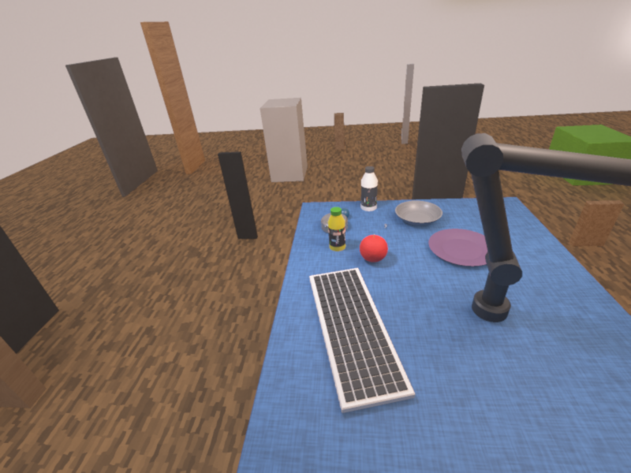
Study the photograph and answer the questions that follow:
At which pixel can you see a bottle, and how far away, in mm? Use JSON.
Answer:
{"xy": [337, 230], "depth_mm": 913}

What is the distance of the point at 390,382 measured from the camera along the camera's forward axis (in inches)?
22.99

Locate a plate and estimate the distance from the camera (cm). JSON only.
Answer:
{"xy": [459, 247], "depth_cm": 92.2}

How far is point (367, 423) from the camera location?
0.541m

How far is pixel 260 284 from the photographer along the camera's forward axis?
7.049 ft

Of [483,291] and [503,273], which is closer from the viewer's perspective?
[503,273]

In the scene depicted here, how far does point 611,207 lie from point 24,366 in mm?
3345

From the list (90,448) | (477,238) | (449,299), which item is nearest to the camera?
(449,299)

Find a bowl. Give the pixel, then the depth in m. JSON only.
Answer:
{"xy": [418, 212], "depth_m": 1.098}

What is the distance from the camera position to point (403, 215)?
1.082 metres

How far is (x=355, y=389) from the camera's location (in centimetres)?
57.6

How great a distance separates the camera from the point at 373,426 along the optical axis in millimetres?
536

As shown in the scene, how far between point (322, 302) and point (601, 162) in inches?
22.45

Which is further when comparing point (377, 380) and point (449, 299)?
point (449, 299)

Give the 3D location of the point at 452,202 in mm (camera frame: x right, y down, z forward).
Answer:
(479, -117, 1146)

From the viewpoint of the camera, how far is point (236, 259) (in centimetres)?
239.6

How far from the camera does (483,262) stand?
846 mm

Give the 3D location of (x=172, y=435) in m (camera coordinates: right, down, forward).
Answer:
(-0.601, 0.836, 1.376)

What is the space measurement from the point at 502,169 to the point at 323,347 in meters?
0.468

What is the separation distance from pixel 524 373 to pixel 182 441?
133.9cm

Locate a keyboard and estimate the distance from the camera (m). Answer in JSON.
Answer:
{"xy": [357, 343], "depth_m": 0.659}
